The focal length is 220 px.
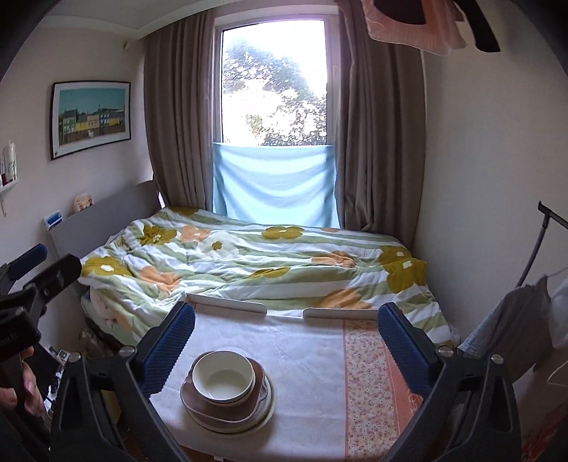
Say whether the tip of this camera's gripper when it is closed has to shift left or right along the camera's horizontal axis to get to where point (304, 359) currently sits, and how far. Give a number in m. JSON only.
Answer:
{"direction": "right", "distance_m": 0.049}

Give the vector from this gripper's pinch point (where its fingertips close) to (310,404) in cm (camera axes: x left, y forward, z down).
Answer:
(-5.6, 25.6, 32.2)

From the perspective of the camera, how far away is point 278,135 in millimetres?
1768

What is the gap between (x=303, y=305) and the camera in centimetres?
96.1

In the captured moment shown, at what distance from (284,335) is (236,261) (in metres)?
0.761

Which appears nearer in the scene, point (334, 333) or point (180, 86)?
point (334, 333)

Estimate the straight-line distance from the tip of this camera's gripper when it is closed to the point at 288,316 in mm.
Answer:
545

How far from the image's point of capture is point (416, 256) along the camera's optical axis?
5.282 ft

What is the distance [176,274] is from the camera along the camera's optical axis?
1129mm

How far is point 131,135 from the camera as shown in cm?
146.3

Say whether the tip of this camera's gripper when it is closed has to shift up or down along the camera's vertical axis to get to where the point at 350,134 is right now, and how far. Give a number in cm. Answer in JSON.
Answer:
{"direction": "up", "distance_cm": 86.1}

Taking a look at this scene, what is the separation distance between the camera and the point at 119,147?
1368 millimetres

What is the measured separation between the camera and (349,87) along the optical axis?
1274mm

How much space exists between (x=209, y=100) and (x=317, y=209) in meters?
1.383

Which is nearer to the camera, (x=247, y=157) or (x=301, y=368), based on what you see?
(x=301, y=368)

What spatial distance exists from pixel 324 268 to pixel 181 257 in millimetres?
874

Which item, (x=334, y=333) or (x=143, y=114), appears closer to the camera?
(x=334, y=333)

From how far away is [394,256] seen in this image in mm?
1284

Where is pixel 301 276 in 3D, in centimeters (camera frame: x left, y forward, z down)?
(-7.9, 105.4, 16.5)

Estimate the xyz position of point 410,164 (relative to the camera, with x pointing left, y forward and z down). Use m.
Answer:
(-0.998, 1.461, -0.620)

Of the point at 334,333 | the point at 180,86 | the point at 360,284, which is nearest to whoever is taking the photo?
the point at 334,333

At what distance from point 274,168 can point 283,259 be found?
0.943 m

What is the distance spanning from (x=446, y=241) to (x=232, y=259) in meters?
1.408

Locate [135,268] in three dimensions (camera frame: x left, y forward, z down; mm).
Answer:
(881, 1063, 152)

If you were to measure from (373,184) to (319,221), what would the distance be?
2.067ft

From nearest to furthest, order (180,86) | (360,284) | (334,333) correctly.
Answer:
(334,333)
(360,284)
(180,86)

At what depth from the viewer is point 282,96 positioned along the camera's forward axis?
5.247ft
